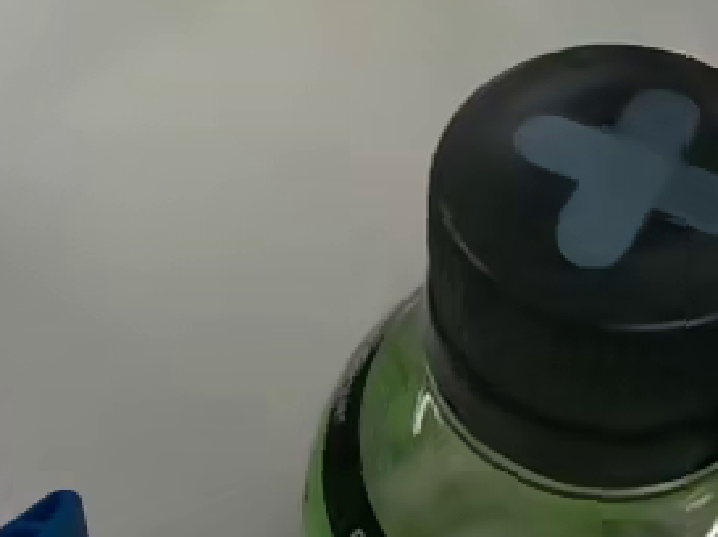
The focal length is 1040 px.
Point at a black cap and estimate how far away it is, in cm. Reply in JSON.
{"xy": [595, 267], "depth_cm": 7.2}
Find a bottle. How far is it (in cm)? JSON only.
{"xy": [582, 519], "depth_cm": 9.0}
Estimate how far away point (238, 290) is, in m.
0.322
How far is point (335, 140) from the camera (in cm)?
36.3
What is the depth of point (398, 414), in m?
0.102
